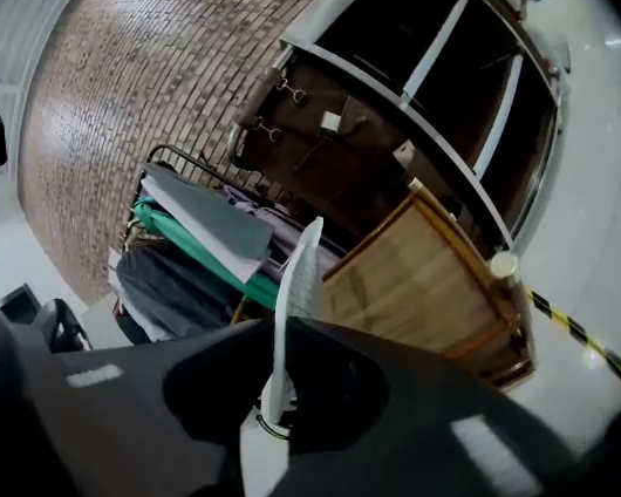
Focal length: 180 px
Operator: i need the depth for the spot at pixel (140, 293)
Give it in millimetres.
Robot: 525 millimetres
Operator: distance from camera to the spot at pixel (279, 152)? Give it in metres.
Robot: 0.373 metres
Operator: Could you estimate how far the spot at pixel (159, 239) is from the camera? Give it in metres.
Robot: 0.727 metres
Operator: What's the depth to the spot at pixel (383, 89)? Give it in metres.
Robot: 0.291 metres
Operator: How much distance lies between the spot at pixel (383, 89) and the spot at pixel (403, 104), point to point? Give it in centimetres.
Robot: 5.5 centimetres
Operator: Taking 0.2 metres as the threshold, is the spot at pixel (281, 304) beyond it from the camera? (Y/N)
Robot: N
